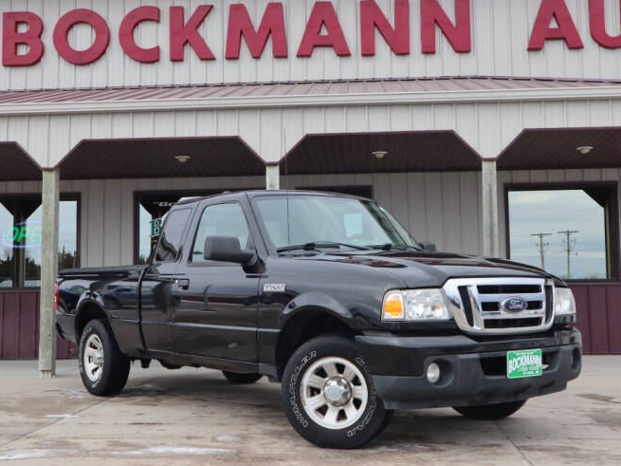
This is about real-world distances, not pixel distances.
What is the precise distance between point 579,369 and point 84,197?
9.58 m

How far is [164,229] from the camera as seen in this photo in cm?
688

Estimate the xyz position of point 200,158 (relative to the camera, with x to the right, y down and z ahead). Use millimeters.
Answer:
(-1667, -1121, 10943)

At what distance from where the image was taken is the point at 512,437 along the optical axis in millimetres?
5343

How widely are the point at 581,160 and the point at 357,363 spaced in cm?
813

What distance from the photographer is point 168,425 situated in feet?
19.1

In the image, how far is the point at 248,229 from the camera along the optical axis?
577 cm

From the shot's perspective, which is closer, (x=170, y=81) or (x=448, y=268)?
(x=448, y=268)

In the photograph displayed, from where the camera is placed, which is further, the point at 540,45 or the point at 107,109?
the point at 540,45

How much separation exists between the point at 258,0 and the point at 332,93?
4.32 m

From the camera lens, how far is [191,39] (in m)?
12.5

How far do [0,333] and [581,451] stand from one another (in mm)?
10218

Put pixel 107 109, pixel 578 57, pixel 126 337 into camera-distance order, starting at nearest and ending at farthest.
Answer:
pixel 126 337 < pixel 107 109 < pixel 578 57

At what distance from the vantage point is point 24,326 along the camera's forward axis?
12.3 meters

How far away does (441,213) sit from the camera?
40.4ft

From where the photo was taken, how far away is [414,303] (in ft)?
14.9

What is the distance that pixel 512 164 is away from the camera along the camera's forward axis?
1176cm

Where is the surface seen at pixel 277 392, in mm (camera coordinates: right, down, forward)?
(-358, 1716, 7802)

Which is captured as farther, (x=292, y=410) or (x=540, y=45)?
(x=540, y=45)

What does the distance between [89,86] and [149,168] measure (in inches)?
80.9

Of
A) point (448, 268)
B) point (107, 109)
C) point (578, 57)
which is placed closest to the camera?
point (448, 268)

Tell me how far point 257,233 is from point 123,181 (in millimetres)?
7568

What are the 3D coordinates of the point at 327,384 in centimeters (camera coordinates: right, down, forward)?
(11, 100, 480)
